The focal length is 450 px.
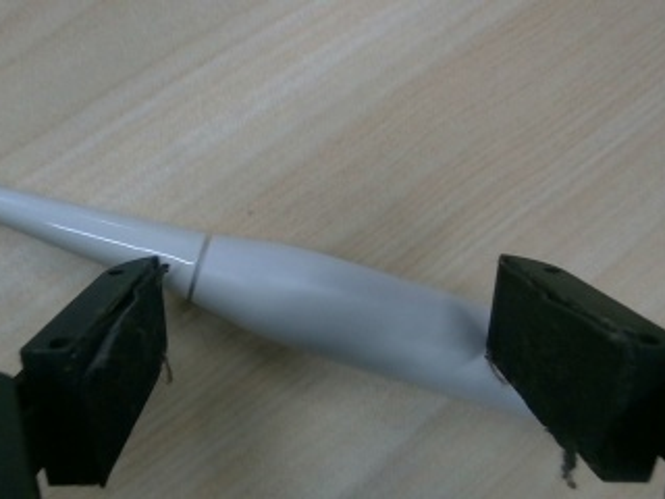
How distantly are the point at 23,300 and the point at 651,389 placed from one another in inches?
4.84

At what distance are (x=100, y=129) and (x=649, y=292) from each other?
16.8cm

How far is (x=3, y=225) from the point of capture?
0.10 m

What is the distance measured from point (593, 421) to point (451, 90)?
96mm

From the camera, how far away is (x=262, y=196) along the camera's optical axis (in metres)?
0.12

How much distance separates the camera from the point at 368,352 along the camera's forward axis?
4.29 inches

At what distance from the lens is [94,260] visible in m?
0.10

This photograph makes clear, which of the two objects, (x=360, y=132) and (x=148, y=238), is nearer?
(x=148, y=238)

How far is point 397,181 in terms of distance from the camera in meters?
0.13

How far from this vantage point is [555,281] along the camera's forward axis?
8.1 cm

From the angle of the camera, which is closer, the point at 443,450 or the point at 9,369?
the point at 9,369

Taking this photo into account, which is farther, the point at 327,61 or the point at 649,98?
the point at 649,98

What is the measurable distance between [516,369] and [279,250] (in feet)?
0.18

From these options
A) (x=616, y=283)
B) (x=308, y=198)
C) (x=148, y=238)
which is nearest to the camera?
(x=148, y=238)

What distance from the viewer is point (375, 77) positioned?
12.7 cm

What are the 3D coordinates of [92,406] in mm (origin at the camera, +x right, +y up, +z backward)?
(-33, -22, -60)

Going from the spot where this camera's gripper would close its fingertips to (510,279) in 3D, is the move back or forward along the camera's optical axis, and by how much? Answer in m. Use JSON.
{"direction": "back", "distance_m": 0.026}

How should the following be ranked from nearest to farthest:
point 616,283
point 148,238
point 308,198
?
1. point 148,238
2. point 308,198
3. point 616,283

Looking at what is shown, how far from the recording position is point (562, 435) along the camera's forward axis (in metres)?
0.08

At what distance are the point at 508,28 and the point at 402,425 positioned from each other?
4.73 inches

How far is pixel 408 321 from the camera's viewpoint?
0.359 feet

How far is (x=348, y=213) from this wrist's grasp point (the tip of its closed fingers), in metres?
0.02

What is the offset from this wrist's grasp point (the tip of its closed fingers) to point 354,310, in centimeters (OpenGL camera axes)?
(0.5, -0.7, 0.8)

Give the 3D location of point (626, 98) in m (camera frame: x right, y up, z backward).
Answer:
(0.092, 0.048, -0.150)

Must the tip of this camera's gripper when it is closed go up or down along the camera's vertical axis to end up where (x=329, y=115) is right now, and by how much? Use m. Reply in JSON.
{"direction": "up", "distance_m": 0.044}

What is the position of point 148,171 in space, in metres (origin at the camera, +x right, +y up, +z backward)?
(-0.047, 0.020, -0.110)

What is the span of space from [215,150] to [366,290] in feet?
0.17
